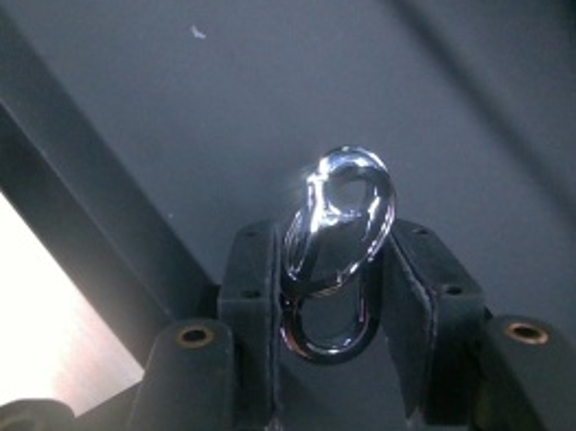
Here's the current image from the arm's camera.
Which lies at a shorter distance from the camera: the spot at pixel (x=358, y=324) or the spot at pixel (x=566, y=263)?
That's the spot at pixel (x=358, y=324).
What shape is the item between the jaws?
Rounded, elongated loops
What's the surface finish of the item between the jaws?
It has a smooth, mirror-like finish with bright reflections.
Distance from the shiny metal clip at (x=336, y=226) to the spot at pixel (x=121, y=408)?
About 5.6 cm, straight-line.
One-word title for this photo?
Clip
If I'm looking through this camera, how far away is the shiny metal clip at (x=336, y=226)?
Depth: 10.3 cm.
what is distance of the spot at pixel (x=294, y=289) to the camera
Roughly 10.3 cm from the viewpoint.
